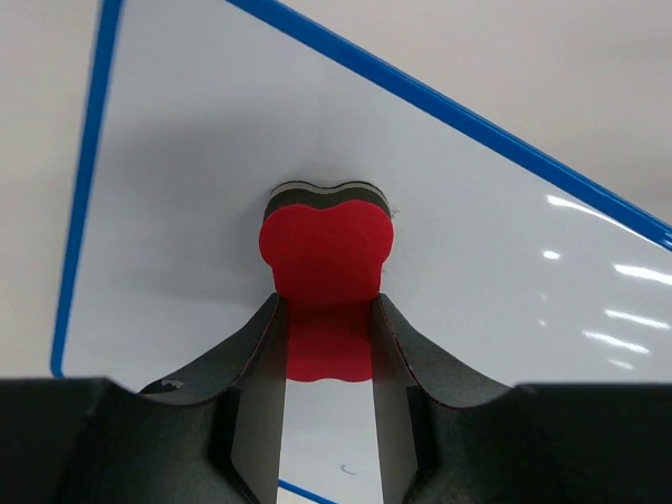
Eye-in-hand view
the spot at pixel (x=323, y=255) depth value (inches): 5.1
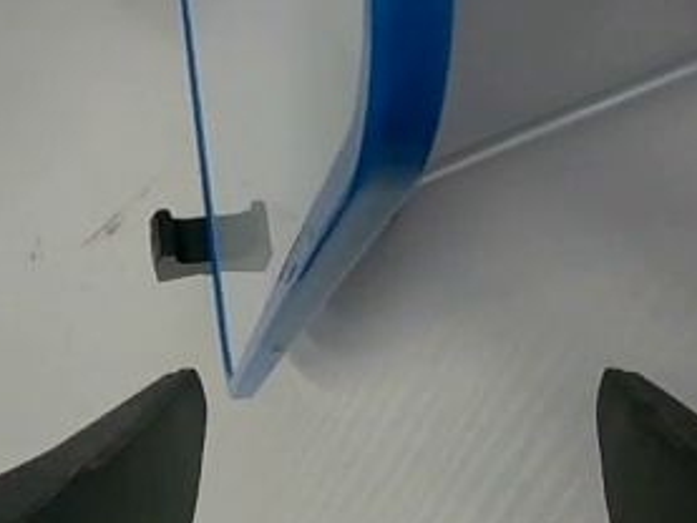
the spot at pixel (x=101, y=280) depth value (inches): 13.4
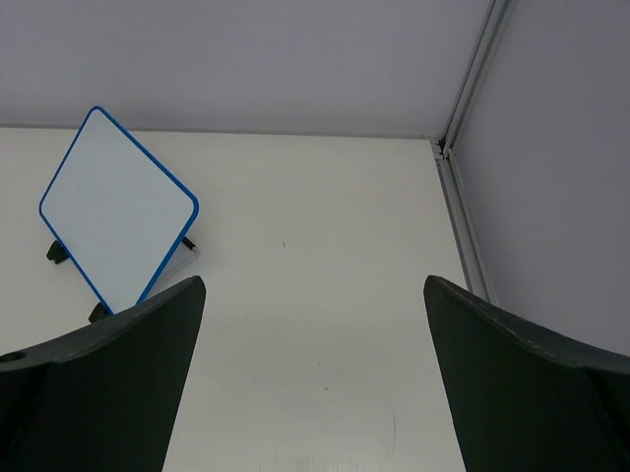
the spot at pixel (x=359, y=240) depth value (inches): 25.6
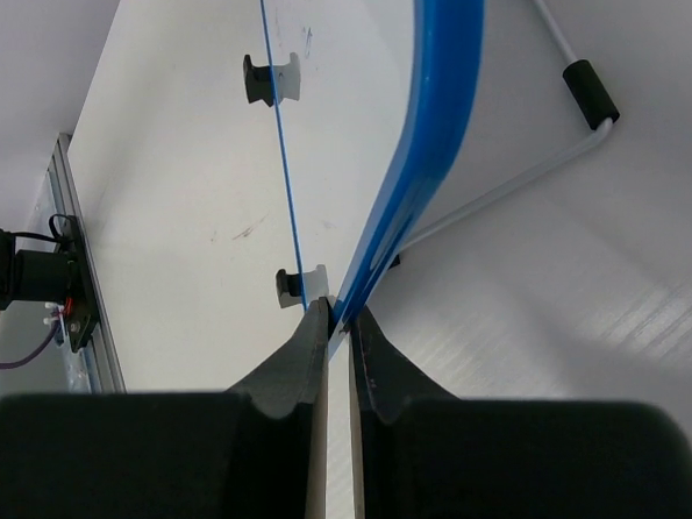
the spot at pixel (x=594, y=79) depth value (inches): 6.6
